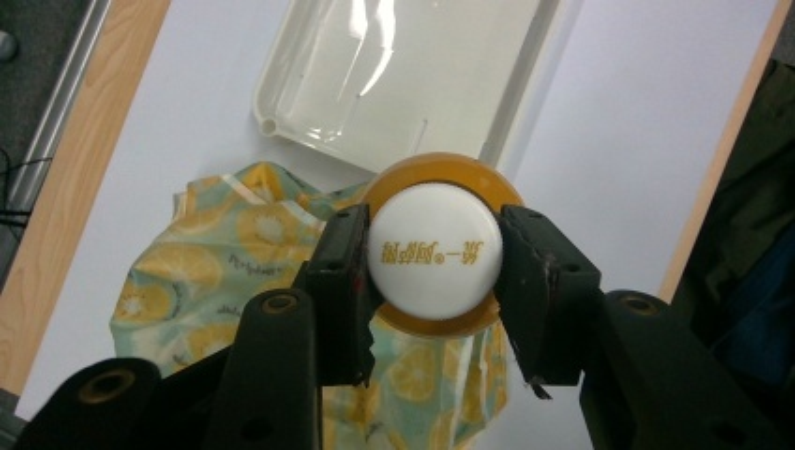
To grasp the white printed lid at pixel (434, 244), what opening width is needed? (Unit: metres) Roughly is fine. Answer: 0.03 metres
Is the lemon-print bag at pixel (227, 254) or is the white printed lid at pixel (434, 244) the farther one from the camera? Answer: the lemon-print bag
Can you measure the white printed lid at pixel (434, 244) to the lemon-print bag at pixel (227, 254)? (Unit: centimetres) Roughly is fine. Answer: 22 centimetres
